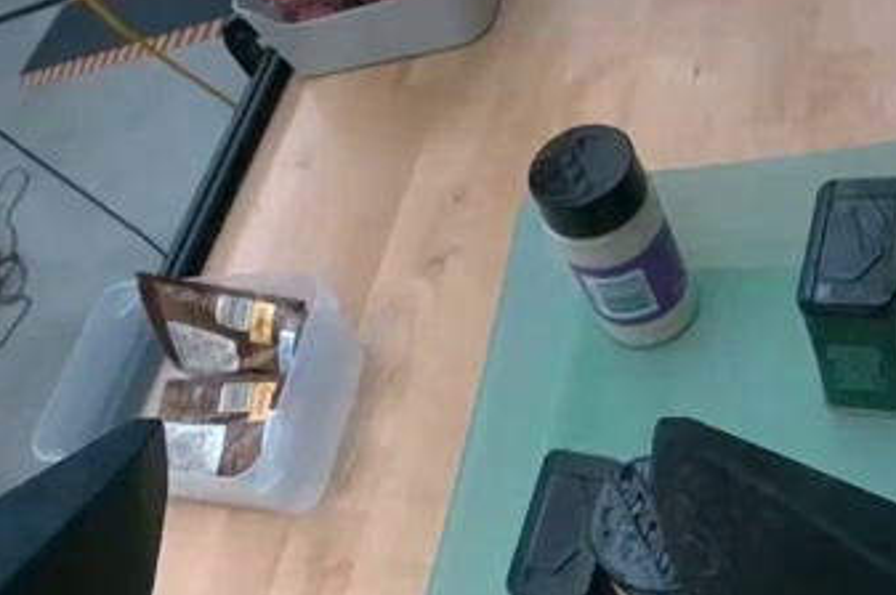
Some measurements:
A gripper closing on the dark lid at (586, 171) needs an opening of about 0.042m.
From the lens, the dark lid at (586, 171) is about 0.347m away.
